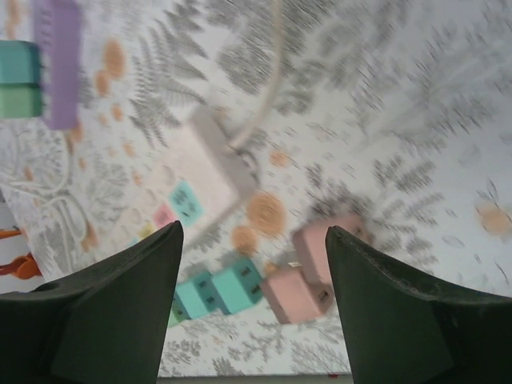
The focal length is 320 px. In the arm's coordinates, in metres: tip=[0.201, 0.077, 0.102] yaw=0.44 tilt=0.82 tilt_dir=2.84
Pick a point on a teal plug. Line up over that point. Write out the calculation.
Teal plug: at (237, 283)
Spot straight below the gripper: (338, 182)
Error right in the picture ≈ -0.071 m
Error up in the picture ≈ -0.101 m
Picture right, in the arm's axes = (cos(yaw), sin(yaw)) = (cos(0.44), sin(0.44)) = (0.905, 0.426)
Picture up, in the arm's axes = (-sin(yaw), cos(yaw)) = (-0.426, 0.905)
Move = error right · picture right + error up · picture up = -0.071 · (0.905, 0.426) + (-0.101) · (-0.426, 0.905) = (-0.021, -0.122) m
New position = tip + move = (0.201, 0.077) + (-0.021, -0.122) = (0.180, -0.045) m
Distance to move = √((-0.021)² + (-0.122)²) = 0.124 m
Already lined up (within 0.02 m)? 0.124 ≥ 0.02, so no
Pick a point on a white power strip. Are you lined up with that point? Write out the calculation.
White power strip: at (198, 183)
Spot straight below the gripper: (338, 182)
Error right in the picture ≈ -0.108 m
Error up in the picture ≈ -0.016 m
Picture right, in the arm's axes = (cos(yaw), sin(yaw)) = (cos(0.44), sin(0.44)) = (0.905, 0.426)
Picture up, in the arm's axes = (-sin(yaw), cos(yaw)) = (-0.426, 0.905)
Move = error right · picture right + error up · picture up = -0.108 · (0.905, 0.426) + (-0.016) · (-0.426, 0.905) = (-0.091, -0.060) m
New position = tip + move = (0.201, 0.077) + (-0.091, -0.060) = (0.110, 0.017) m
Distance to move = √((-0.091)² + (-0.060)²) = 0.109 m
Lined up (within 0.02 m)? 0.109 ≥ 0.02, so no
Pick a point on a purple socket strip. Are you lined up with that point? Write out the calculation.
Purple socket strip: at (58, 18)
Spot straight below the gripper: (338, 182)
Error right in the picture ≈ -0.320 m
Error up in the picture ≈ 0.126 m
Picture right, in the arm's axes = (cos(yaw), sin(yaw)) = (cos(0.44), sin(0.44)) = (0.905, 0.426)
Picture up, in the arm's axes = (-sin(yaw), cos(yaw)) = (-0.426, 0.905)
Move = error right · picture right + error up · picture up = -0.320 · (0.905, 0.426) + 0.126 · (-0.426, 0.905) = (-0.343, -0.022) m
New position = tip + move = (0.201, 0.077) + (-0.343, -0.022) = (-0.142, 0.055) m
Distance to move = √((-0.343)² + (-0.022)²) = 0.344 m
Lined up (within 0.02 m)? 0.344 ≥ 0.02, so no
